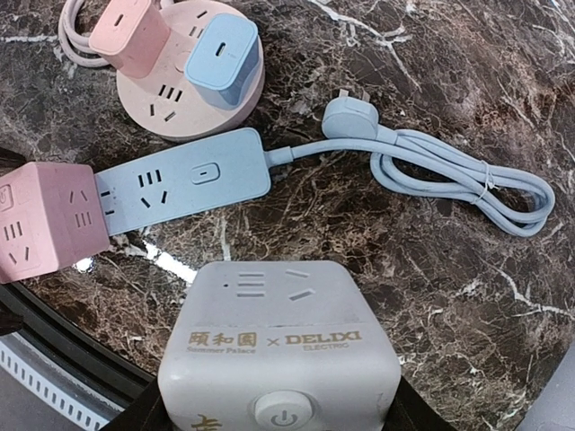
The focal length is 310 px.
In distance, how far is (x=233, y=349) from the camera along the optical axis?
0.204 feet

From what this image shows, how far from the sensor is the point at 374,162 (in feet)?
0.659

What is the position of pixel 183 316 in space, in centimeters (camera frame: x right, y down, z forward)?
(-2.5, 2.6, 7.5)

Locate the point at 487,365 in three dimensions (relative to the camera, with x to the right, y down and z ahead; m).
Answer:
(0.208, 0.149, 0.235)

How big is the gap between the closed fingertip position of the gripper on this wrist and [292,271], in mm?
35

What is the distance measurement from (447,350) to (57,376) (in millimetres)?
371

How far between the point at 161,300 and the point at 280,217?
0.364 feet

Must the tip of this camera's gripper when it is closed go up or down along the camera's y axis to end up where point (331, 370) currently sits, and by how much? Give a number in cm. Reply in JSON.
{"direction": "up", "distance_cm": 1.9}

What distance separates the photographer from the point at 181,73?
17.5cm

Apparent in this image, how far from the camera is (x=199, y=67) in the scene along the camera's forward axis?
0.136 meters

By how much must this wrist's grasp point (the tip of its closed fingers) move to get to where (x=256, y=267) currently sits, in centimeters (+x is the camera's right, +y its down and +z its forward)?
(-0.8, -3.5, 0.9)

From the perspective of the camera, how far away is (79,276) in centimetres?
21.4

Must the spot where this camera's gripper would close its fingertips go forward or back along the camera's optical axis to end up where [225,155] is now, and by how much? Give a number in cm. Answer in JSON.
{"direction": "forward", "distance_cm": 8.9}

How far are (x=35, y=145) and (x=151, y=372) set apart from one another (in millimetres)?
237

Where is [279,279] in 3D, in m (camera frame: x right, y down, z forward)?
(0.000, 0.020, 0.095)

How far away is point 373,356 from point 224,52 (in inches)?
5.58

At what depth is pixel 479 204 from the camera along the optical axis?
0.201 meters

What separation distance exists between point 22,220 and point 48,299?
136mm

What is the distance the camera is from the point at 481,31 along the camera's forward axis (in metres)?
0.205

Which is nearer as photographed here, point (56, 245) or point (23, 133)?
point (56, 245)

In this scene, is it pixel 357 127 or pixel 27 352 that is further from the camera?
pixel 27 352

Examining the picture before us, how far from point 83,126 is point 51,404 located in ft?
0.939

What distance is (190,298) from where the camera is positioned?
0.083 meters

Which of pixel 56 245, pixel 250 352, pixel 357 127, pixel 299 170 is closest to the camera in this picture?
pixel 250 352

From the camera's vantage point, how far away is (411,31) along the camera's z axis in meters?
0.204

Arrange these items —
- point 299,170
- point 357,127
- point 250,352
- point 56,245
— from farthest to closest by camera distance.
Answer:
point 299,170 → point 357,127 → point 56,245 → point 250,352

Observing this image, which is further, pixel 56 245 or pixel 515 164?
pixel 515 164
